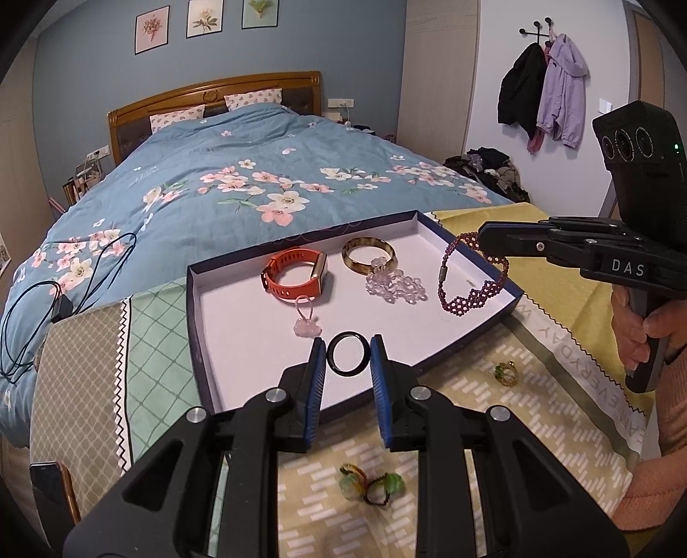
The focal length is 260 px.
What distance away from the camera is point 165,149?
44.32 inches

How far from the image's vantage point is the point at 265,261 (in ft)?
0.915

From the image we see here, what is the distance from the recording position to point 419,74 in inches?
73.26

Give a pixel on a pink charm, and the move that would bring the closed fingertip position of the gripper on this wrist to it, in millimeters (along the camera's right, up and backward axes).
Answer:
(307, 329), offset (-33, -10, -89)

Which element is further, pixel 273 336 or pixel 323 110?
pixel 323 110

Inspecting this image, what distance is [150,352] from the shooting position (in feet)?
0.618

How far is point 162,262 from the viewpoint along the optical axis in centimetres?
37.3

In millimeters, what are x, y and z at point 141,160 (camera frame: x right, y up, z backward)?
(-1134, 643, -1031)

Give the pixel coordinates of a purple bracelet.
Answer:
[467, 287]

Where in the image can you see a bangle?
[369,255]

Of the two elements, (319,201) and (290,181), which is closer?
(319,201)

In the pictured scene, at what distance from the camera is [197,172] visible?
26.38 inches

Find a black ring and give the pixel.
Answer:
(348, 355)

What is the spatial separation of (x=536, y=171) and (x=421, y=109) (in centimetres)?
126.3

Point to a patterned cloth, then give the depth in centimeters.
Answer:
[538,409], 16.2 centimeters

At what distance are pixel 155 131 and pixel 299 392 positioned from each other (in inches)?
85.12

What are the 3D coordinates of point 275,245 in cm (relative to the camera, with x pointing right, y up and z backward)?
(-7.6, 3.4, -27.9)

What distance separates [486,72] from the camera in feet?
4.248

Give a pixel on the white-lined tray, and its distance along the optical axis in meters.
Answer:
(197,326), 0.205 meters

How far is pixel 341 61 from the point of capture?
1.779 meters

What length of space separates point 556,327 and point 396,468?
9.41 inches

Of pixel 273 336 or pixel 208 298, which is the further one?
pixel 208 298

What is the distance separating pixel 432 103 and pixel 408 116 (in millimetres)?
357
